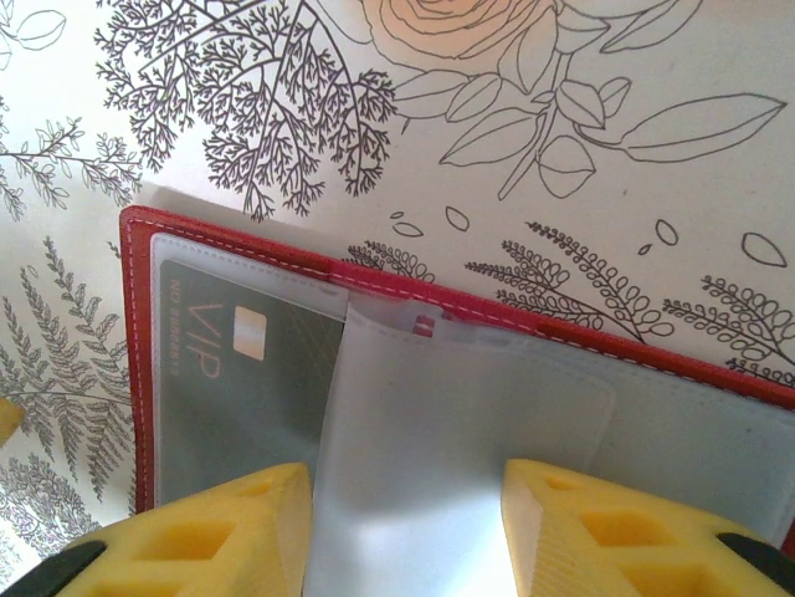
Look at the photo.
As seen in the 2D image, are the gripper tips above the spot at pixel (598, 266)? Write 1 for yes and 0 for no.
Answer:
0
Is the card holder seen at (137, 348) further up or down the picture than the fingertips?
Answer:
up
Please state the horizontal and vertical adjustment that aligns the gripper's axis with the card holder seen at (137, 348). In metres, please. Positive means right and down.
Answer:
-0.072, -0.005
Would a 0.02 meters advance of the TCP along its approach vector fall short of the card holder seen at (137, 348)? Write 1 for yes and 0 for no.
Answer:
1
